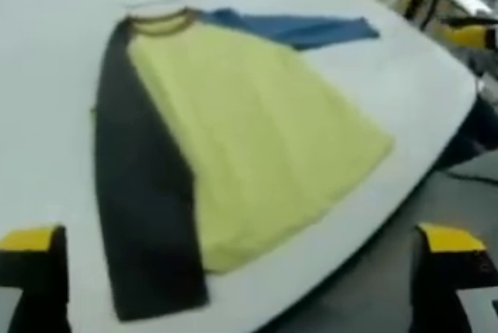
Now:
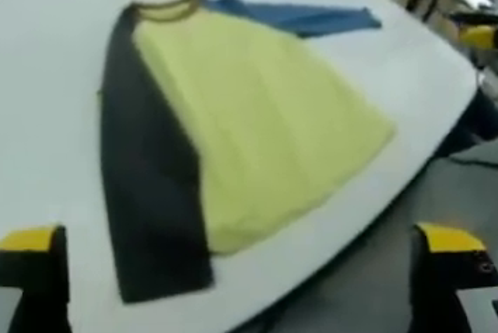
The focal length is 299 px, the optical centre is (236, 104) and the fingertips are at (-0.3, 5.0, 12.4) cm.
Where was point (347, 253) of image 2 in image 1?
[343, 270]
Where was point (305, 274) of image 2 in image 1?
[301, 292]
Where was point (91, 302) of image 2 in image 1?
[90, 308]
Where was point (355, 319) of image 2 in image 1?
out of view
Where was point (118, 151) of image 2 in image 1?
[112, 167]
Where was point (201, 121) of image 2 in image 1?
[195, 137]
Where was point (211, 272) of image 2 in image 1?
[206, 290]
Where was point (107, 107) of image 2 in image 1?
[101, 124]
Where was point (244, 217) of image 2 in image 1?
[239, 234]
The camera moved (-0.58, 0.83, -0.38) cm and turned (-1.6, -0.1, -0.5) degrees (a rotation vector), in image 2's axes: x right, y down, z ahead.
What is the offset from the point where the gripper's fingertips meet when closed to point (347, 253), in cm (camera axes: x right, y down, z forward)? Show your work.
Match in image 1: (343, 270)
Lens distortion: too large to triangulate
Depth by eye ≈ 27.3 cm
Right of the camera ≈ 11.7 cm
Down from the camera ≈ 15.8 cm
From the fingertips = (right, down, depth) - fingertips = (11.7, 15.8, 27.3) - (-0.3, 5.0, 12.4) = (12.0, 10.8, 14.9) cm
Between the fingers? no
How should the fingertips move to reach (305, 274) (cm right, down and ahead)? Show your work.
Match in image 1: (301, 292)
Lens distortion: too large to triangulate
Depth by eye ≈ 25.0 cm
Right of the camera ≈ 6.6 cm
Down from the camera ≈ 16.4 cm
From the fingertips = (right, down, depth) - fingertips = (6.6, 16.4, 25.0) - (-0.3, 5.0, 12.4) = (6.9, 11.4, 12.6) cm
Between the fingers? no
